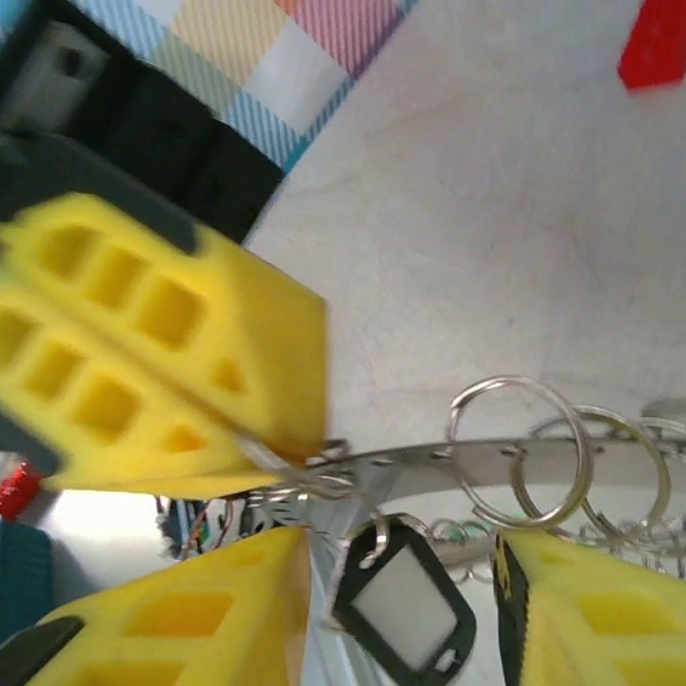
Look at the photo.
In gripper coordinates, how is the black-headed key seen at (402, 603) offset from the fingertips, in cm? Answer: Right 0.0 cm, down 1.3 cm, forward 0.1 cm
